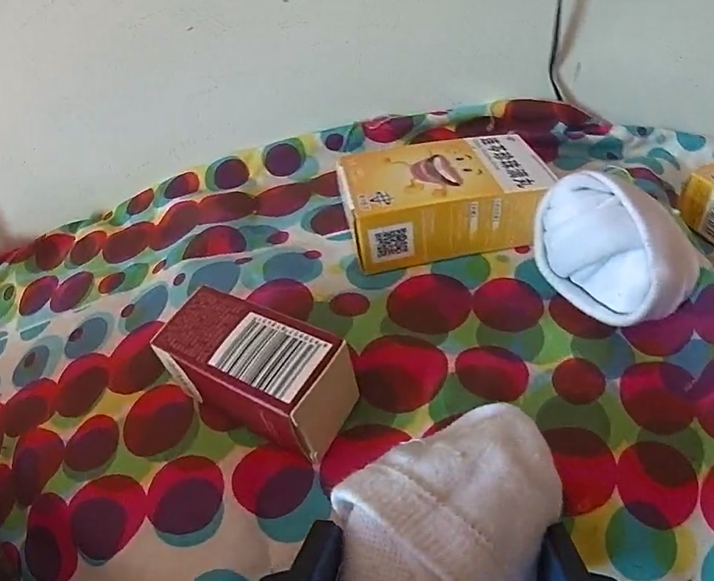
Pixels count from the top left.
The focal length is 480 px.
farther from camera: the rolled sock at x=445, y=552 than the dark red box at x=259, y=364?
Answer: No
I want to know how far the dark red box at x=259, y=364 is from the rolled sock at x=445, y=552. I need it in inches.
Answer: 2.9 in
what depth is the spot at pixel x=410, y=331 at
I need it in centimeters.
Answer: 17.0 cm
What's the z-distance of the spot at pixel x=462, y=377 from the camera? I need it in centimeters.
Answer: 15.1 cm
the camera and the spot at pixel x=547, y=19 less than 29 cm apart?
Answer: Yes
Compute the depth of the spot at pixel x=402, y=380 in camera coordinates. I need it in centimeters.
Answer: 15.4 cm
